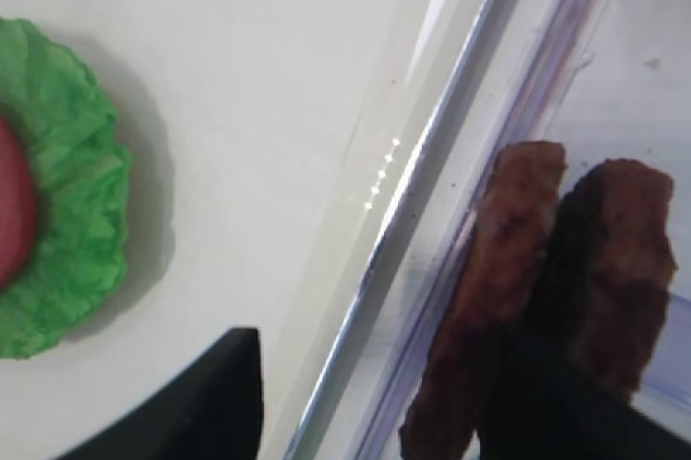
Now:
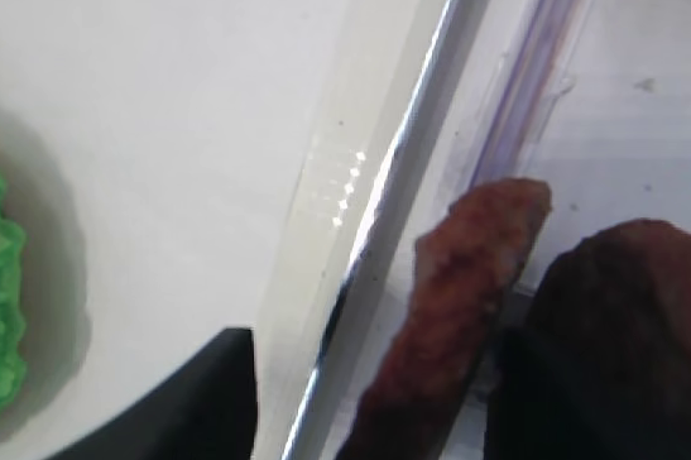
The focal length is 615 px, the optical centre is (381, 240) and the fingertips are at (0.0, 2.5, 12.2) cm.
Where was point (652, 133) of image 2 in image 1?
[656, 105]
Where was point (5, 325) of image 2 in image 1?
[115, 229]
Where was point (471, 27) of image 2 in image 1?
[509, 7]
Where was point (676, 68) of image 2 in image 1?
[681, 52]
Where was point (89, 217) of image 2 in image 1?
[178, 148]
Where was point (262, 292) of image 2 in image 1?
[320, 219]
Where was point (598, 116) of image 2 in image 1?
[611, 88]
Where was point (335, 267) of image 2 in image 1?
[380, 205]
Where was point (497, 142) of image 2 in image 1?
[524, 104]
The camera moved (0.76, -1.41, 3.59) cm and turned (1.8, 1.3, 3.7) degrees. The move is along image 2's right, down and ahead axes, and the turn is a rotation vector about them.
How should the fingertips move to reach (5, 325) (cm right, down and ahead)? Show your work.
In image 1: (115, 229)
Lens distortion: small
Corrected for the turn = (115, 229) rotated by (-1.8, -1.3, -3.7) degrees = (99, 266)
Shift in x = 99 - 5 = 94 px
Pixels from centre = 99 - 381 = -282 px
Depth = (focal length * move right - pixels from centre * move ahead) / shift = (615 * 0.76 - (-282) * 3.59) / 94 = (467.4 - (-1012.38)) / 94 = 1479.78 / 94 = 15.7 cm
Right of the camera = (x - centre x) * depth / focal length = (5 - 381) * 15.7 / 615 = -9.6 cm
Down from the camera = (y - centre y) * depth / focal length = (325 - 240) * 15.7 / 615 = 2.2 cm
Offset = (right, down, depth) - fingertips = (-9.6, 2.2, 15.7) - (0.0, 2.5, 12.2) = (-9.6, -0.3, 3.5) cm
Between the fingers? no
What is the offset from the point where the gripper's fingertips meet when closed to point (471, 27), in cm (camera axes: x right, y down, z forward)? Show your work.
In image 1: (509, 7)
Lens distortion: small
Corrected for the turn = (509, 7) rotated by (-1.8, -1.3, -3.7) degrees = (479, 23)
Shift in x = 479 - 471 = 8 px, too small to triangulate
Estimated depth ≈ 17.0 cm
Right of the camera = (x - centre x) * depth / focal length = (471 - 381) * 17.0 / 615 = 2.5 cm
Down from the camera = (y - centre y) * depth / focal length = (27 - 240) * 17.0 / 615 = -5.9 cm
Offset = (right, down, depth) - fingertips = (2.5, -5.9, 17.0) - (0.0, 2.5, 12.2) = (2.5, -8.4, 4.8) cm
Between the fingers? no
